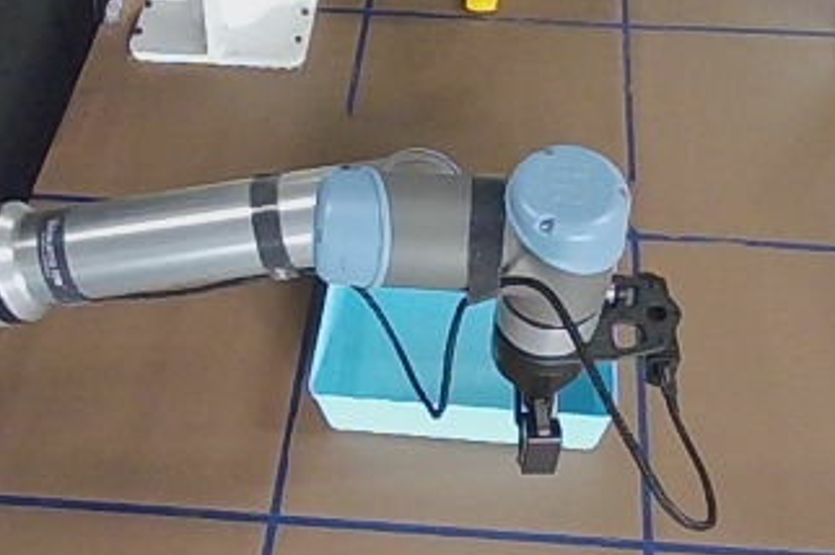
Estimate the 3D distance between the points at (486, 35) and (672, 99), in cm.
29.8
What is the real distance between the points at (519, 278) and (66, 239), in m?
0.35
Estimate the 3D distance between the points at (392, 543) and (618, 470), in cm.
25.9
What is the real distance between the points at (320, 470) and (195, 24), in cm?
73.3
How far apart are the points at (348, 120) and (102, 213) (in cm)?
66.1
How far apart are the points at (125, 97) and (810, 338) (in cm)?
98.5
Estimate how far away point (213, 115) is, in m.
1.36
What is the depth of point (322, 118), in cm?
135.6
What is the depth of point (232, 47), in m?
1.41
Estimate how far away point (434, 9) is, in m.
1.49
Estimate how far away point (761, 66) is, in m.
1.42
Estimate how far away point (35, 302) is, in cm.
73.5
